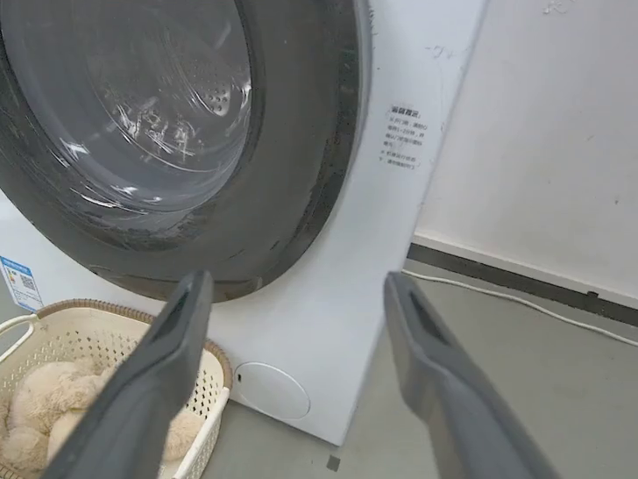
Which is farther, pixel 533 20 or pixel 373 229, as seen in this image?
pixel 533 20

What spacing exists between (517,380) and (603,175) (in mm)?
396

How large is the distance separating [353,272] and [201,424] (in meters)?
0.318

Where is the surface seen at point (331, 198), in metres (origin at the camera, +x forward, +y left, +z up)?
(0.357, -0.011, 0.034)

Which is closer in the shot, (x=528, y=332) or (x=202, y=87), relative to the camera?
(x=202, y=87)

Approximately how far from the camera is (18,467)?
443 millimetres

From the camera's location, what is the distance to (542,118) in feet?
2.644

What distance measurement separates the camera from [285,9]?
307mm

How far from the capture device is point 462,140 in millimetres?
868

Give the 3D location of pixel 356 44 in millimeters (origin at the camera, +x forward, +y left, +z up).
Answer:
(305, -25, 129)

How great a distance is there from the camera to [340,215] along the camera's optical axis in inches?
16.27

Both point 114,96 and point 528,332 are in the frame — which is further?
point 528,332

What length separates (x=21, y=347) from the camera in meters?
0.529

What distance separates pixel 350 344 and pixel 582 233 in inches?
24.65

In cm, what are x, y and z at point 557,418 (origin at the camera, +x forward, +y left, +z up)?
(71.1, -40.2, -29.7)

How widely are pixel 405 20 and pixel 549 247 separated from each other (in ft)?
2.379

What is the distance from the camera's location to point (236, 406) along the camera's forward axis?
65.2 cm

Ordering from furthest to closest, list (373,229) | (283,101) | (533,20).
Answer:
(533,20) → (373,229) → (283,101)

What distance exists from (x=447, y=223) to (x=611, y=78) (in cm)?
36.0

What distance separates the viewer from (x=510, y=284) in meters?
0.962

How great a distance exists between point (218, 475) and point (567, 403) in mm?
600

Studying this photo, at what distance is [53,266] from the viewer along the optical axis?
23.84 inches

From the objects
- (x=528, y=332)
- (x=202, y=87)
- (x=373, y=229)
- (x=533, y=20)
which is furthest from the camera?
(x=528, y=332)
